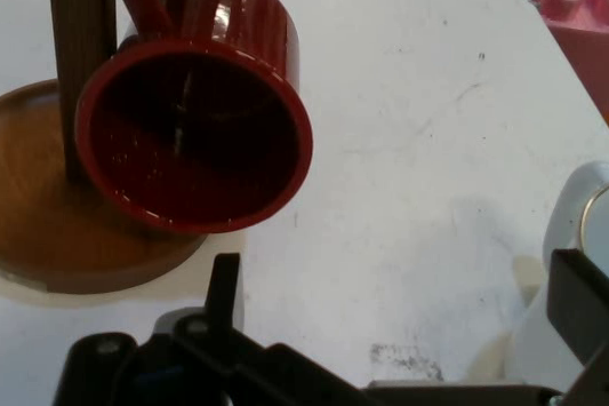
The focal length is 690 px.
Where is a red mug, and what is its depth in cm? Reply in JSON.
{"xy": [193, 130], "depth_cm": 37.5}
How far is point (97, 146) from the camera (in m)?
0.304
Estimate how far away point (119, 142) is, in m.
0.329
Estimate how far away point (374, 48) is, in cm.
52.5
